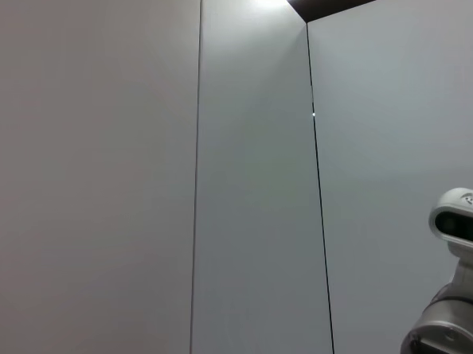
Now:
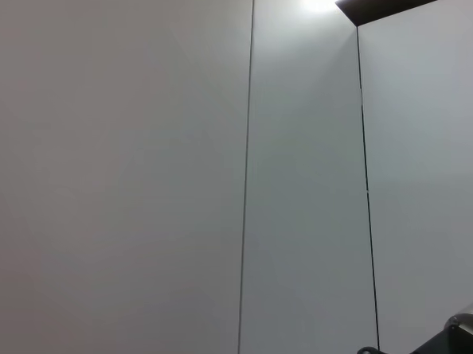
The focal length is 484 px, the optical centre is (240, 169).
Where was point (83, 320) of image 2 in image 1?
[14, 343]
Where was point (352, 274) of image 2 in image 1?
[305, 274]
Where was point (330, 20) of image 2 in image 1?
[281, 16]
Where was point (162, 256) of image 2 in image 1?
[105, 267]
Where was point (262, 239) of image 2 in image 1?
[214, 243]
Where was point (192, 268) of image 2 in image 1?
[139, 278]
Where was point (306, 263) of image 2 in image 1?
[259, 266]
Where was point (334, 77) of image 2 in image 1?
[285, 74]
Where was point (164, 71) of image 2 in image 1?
[105, 64]
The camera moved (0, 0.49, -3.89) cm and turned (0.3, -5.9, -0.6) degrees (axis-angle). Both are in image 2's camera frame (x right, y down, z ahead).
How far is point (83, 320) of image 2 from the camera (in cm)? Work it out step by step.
Match in image 1: (14, 343)
Lens distortion: small
Without the rotation = (14, 343) rotated by (-0.3, 5.9, 0.6) degrees = (70, 337)
Shift in y = 337 - 320 = 17 px
Pixels from centre = 337 - 169 = 168 px
Depth = (focal length * move down - pixels from centre * move ahead) / shift = (484 * 0.49 - 168 * (-3.89)) / 17 = (237.16 - (-653.52)) / 17 = 890.68 / 17 = 52.4 cm
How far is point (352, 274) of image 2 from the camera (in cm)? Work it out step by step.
Match in image 1: (305, 274)
Lens distortion: small
Without the rotation = (305, 274) rotated by (-0.3, 5.9, 0.6) degrees = (356, 280)
Shift in y = 280 - 274 = 6 px, too small to triangulate
Estimated depth ≈ 101.5 cm
